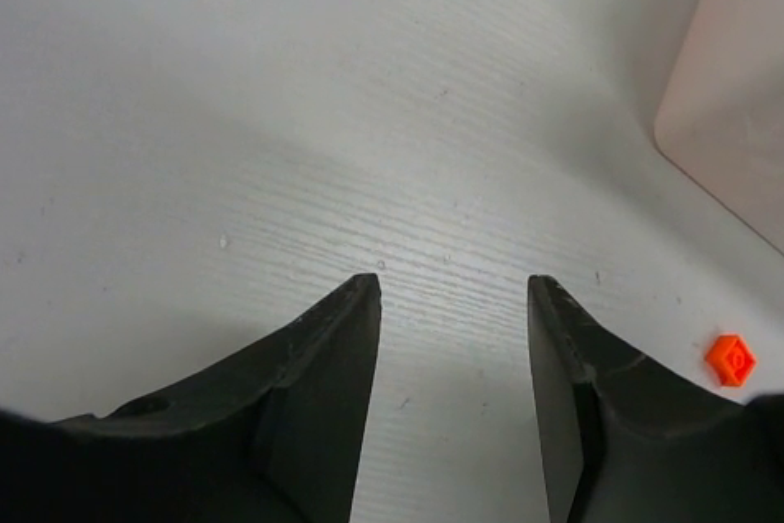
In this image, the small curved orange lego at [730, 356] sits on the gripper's right.
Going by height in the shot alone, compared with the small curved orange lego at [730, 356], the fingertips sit higher.
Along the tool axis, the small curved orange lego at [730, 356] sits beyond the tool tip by 4.4cm.
